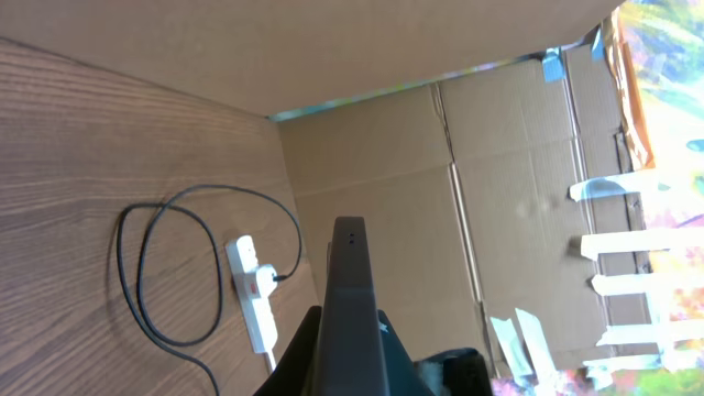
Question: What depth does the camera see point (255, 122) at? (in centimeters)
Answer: Roughly 84.5 centimeters.

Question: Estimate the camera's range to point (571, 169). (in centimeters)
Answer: It's about 88.0 centimeters away.

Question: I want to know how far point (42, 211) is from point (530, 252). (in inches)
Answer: About 37.7 inches apart.

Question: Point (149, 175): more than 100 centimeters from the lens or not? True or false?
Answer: false

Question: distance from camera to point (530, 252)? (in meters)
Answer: The depth is 0.916 meters.

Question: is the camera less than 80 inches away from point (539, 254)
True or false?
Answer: true

